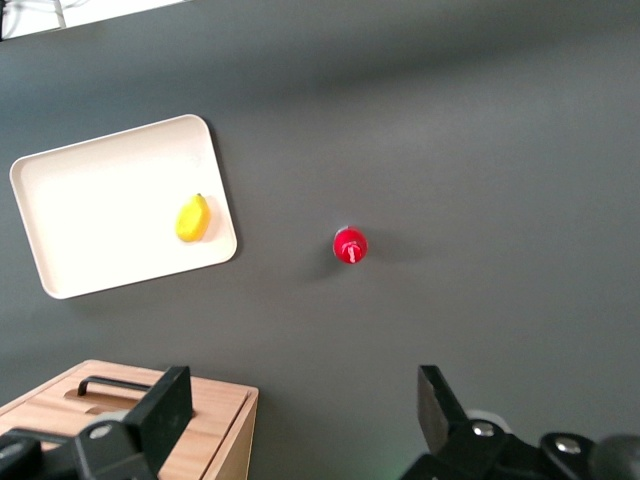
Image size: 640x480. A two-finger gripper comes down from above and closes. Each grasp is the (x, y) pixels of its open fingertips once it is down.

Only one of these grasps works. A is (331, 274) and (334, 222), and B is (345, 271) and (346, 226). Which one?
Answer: B

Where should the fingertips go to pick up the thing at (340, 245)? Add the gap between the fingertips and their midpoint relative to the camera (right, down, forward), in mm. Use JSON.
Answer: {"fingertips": [[331, 228], [369, 268]], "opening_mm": 86, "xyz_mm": [41, 12, 600]}

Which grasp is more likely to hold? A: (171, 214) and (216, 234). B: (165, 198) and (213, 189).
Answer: A

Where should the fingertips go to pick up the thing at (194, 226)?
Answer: [[173, 216], [217, 220]]

